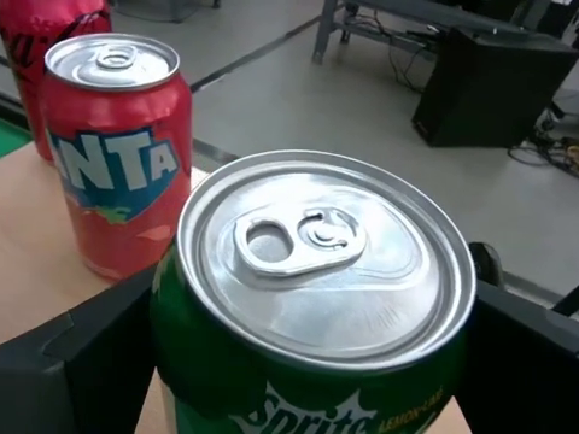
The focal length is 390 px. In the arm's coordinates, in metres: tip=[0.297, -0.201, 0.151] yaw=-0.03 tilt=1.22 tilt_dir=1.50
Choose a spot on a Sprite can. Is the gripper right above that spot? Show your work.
Sprite can: pixel (316, 300)
Where the gripper would land: (302, 281)
Error right in the image ≈ -0.004 m
Error up in the image ≈ -0.028 m
Image right, in the arm's axes = (cos(yaw), sin(yaw)) = (cos(-0.03), sin(-0.03)) = (1.000, -0.030)
Image up, in the arm's axes = (-sin(yaw), cos(yaw)) = (0.030, 1.000)
Move = error right × image right + error up × image up = -0.004 × (1.000, -0.030) + (-0.028) × (0.030, 1.000) = (-0.005, -0.028) m
Goal = tip + move = (0.297, -0.201) + (-0.005, -0.028) = (0.292, -0.229) m
Length of the move = √((-0.005)² + (-0.028)²) = 0.028 m
Lined up (within 0.02 m)? 0.028 ≥ 0.02, so no
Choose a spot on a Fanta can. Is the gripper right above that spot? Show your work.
Fanta can: pixel (116, 152)
Where the gripper would land: (302, 281)
Error right in the image ≈ -0.071 m
Error up in the image ≈ 0.068 m
Image right, in the arm's axes = (cos(yaw), sin(yaw)) = (cos(-0.03), sin(-0.03)) = (1.000, -0.030)
Image up, in the arm's axes = (-sin(yaw), cos(yaw)) = (0.030, 1.000)
Move = error right × image right + error up × image up = -0.071 × (1.000, -0.030) + 0.068 × (0.030, 1.000) = (-0.069, 0.070) m
Goal = tip + move = (0.297, -0.201) + (-0.069, 0.070) = (0.228, -0.131) m
Length of the move = √((-0.069)² + 0.070²) = 0.098 m
Lined up (within 0.02 m)? 0.098 ≥ 0.02, so no
